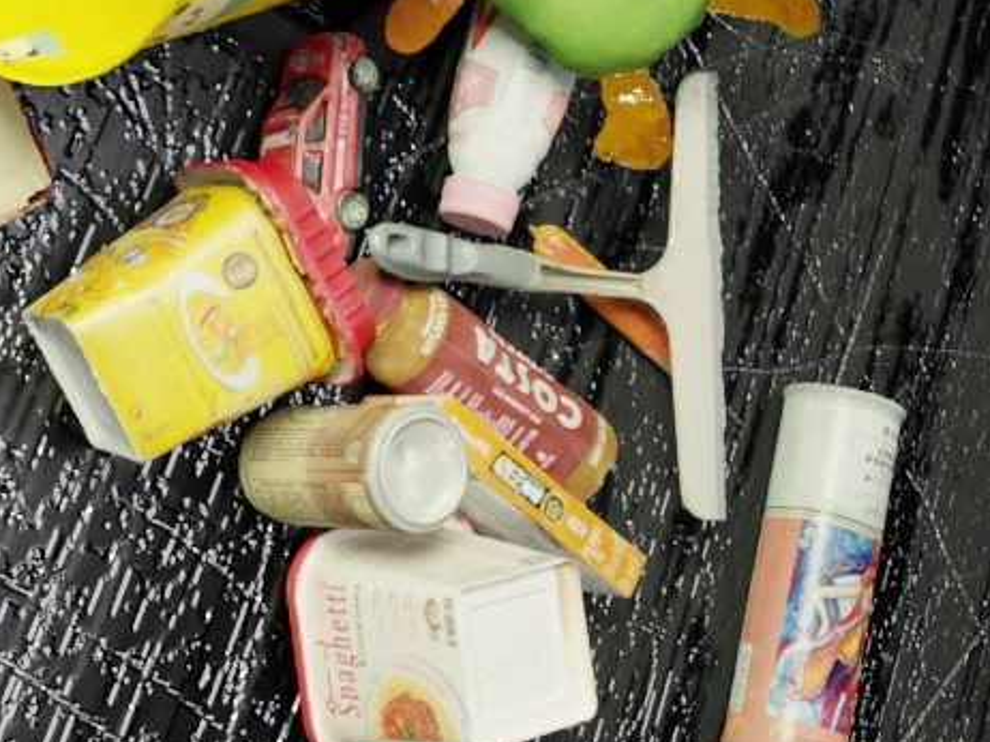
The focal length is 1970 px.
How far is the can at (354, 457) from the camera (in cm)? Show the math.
Opposite edges: (238, 465), (469, 465)
Physical size ≈ 10.9 cm
Size in pixels = 469 - 238 = 231 px
Depth = focal length * physical size / size in pixels = 1970 * 10.9 / 231 = 93.0 cm
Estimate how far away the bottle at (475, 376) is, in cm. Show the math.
Opposite edges: (368, 306), (618, 447)
Physical size ≈ 14.8 cm
Size in pixels = sqrt((618 - 368)^2 + (447 - 306)^2) = 287 px
Depth = focal length * physical size / size in pixels = 1970 * 14.8 / 287 = 101.6 cm
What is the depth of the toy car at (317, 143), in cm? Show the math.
Opposite edges: (362, 39), (349, 255)
Physical size ≈ 10.8 cm
Size in pixels = sqrt((362 - 349)^2 + (255 - 39)^2) = 216 px
Depth = focal length * physical size / size in pixels = 1970 * 10.8 / 216 = 98.5 cm
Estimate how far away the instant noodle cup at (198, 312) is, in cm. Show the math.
Opposite edges: (49, 369), (343, 234)
Physical size ≈ 14.8 cm
Size in pixels = sqrt((343 - 49)^2 + (369 - 234)^2) = 324 px
Depth = focal length * physical size / size in pixels = 1970 * 14.8 / 324 = 90.0 cm
